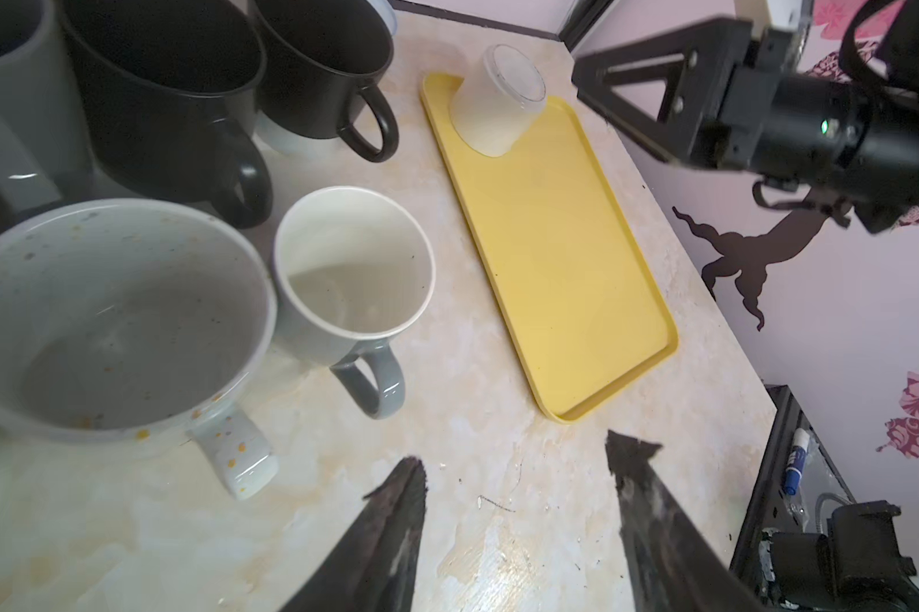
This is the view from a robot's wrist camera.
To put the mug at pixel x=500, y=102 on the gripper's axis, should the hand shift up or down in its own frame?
up

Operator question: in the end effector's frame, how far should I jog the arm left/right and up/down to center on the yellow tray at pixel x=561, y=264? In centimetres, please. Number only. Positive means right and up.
[5.7, -12.1]

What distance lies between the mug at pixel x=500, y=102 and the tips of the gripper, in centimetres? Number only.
36.0

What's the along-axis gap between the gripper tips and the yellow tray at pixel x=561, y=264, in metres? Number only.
0.340

